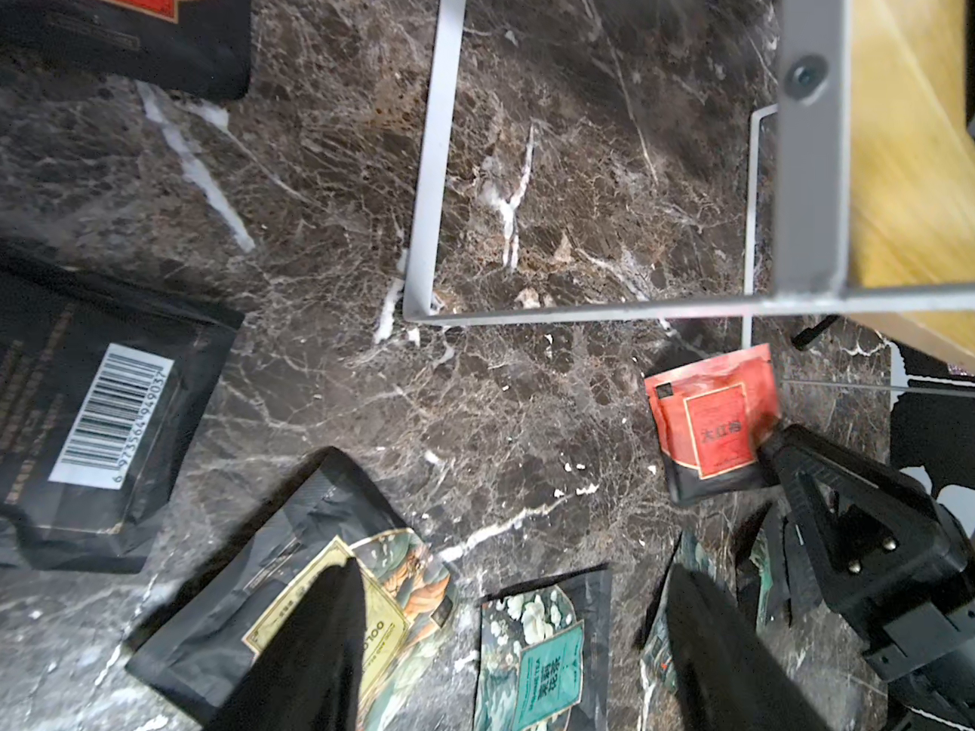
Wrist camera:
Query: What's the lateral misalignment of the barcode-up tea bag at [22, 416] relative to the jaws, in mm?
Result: 132 mm to the left
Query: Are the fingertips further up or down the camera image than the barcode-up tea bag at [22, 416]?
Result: down
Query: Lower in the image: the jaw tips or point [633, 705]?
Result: point [633, 705]
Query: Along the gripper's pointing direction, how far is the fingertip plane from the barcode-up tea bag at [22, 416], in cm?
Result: 4.2 cm
